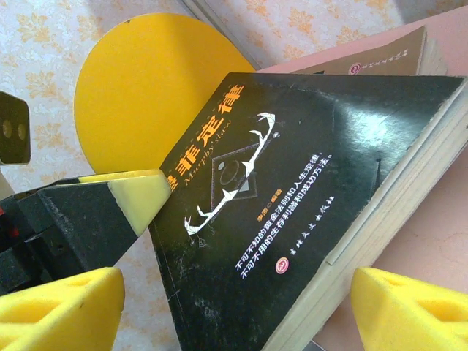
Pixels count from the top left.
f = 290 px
(1) Is 'go left' good advice for getting the gripper to the brown book at (x=365, y=58), judging by the camera view?
Solution: no
(2) Suppose the photo is turned upside down. Does the black book at (x=292, y=161) end up nearer the bottom than the brown book at (x=365, y=58)?
Solution: no
(3) Copying the photo's arrangement of the brown book at (x=365, y=58) and the black book at (x=292, y=161) onto a shelf, which side would the black book at (x=292, y=161) occupy, right or left?
Solution: left
(4) If the robot shifts sideways to the camera's right, does it go away from or toward the pink board at (x=439, y=241)?
Solution: toward
